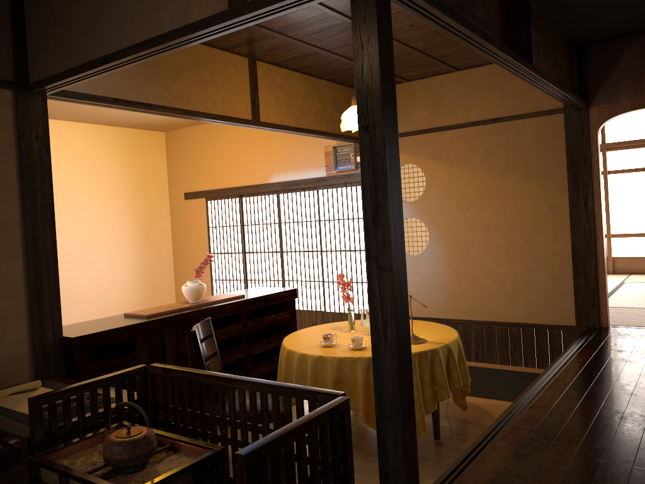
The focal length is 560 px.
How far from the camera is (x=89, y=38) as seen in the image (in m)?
2.94

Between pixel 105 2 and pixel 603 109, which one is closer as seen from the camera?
pixel 105 2

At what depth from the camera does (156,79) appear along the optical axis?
4070 millimetres

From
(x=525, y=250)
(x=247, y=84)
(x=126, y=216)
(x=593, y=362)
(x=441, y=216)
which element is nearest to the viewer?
(x=593, y=362)

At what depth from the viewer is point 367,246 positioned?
2.00 metres

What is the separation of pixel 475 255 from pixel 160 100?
347 centimetres

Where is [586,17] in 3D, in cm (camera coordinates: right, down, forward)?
(205, -162, 434)

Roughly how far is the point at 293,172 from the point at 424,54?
8.37ft

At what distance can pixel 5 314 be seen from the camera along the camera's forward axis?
10.3 ft

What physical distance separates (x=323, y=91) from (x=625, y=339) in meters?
3.62

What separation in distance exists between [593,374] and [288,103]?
11.2 feet

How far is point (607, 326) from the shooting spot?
16.7 feet

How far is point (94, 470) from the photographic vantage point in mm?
2048

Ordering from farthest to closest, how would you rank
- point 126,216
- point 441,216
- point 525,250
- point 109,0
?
point 126,216 > point 441,216 > point 525,250 > point 109,0

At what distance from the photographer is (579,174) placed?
16.9ft

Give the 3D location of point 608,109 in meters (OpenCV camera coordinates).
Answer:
(2.56, -1.05, 5.01)

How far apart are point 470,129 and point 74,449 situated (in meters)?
4.71

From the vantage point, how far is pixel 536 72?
3670 millimetres

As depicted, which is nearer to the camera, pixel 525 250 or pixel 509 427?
pixel 509 427

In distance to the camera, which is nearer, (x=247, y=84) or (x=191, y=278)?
(x=247, y=84)

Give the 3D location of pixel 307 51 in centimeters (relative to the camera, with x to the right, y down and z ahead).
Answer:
(-13, -151, 483)

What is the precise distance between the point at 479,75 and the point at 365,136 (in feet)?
13.6

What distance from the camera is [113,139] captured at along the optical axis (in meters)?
7.79
